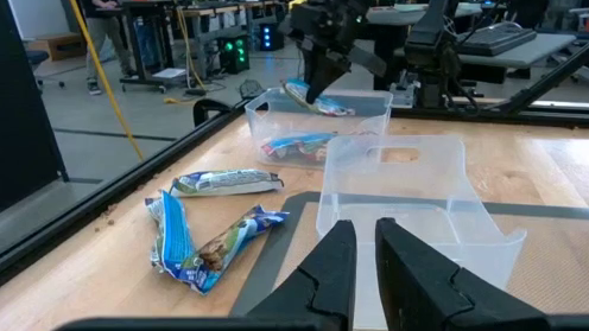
Estimate the camera's range to the spot at pixel (477,280).
[1] 3.1cm
[2] 6.7cm
[3] 14.8cm
[4] 1.4cm
[2] 6.7cm
What's the z-distance of the spot at pixel (118,226) from the camera?
[1] 42.8cm
[2] 94.1cm
[1] 42.8cm
Give the depth of the spot at pixel (466,123) relative to the camera.
[1] 40.1cm
[2] 13.9cm
[3] 68.0cm
[4] 23.6cm
[3] 68.0cm
What's the distance to the spot at pixel (94,169) from the camera position?
[1] 269.4cm
[2] 152.8cm
[3] 474.8cm
[1] 269.4cm
